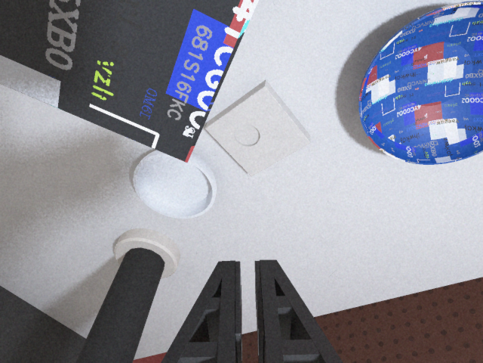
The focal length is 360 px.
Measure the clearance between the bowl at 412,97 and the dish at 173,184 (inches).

6.4 inches.

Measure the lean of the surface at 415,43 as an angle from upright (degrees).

62 deg.

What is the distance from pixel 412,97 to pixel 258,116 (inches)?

5.5 inches.

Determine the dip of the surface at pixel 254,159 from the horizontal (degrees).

0 deg.

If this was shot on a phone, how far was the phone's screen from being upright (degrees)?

50 deg.

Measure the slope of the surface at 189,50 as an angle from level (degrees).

0 deg.

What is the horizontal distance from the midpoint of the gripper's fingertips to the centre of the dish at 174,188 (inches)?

8.2 inches.

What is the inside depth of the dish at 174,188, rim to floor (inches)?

0.7 inches.

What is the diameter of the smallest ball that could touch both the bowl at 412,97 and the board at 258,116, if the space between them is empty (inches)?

2.2 inches.

